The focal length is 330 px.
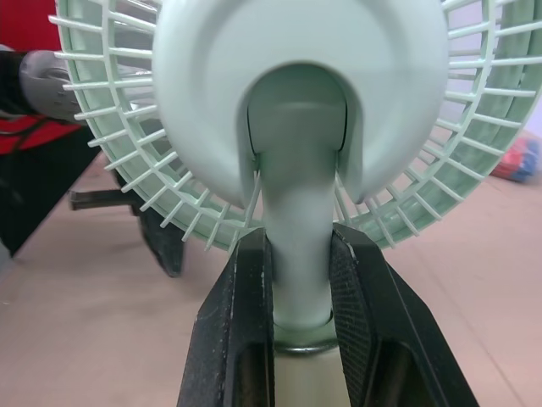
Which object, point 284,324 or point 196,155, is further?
point 284,324

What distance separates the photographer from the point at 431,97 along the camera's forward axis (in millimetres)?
61

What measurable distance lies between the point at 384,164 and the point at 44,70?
0.298 metres

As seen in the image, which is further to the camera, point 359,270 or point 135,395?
point 135,395

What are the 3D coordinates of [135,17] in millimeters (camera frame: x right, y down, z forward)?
(-38, -52, 93)

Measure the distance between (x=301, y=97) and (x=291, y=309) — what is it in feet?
0.197

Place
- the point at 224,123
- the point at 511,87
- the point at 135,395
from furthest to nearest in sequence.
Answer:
the point at 135,395 > the point at 511,87 > the point at 224,123

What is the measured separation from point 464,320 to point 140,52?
0.292 meters

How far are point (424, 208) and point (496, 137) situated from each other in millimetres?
29

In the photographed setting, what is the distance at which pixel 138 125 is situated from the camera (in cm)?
10.5

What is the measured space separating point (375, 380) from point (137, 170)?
0.290 ft

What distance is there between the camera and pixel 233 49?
5.6cm

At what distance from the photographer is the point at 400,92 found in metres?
0.060

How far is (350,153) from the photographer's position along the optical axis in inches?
2.68

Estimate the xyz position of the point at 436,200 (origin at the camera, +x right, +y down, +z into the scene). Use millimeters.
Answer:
(52, -1, 106)

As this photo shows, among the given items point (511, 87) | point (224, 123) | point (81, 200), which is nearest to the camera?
point (224, 123)

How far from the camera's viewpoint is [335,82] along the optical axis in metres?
0.062

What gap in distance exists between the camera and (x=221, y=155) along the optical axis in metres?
0.063

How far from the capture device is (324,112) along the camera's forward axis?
0.213ft

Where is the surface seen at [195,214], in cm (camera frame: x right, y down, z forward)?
(-2.5, 0.4, 11.2)

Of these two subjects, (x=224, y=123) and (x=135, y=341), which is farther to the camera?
(x=135, y=341)

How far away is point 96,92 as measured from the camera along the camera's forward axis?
0.102 meters

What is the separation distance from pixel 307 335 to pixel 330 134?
6.3cm
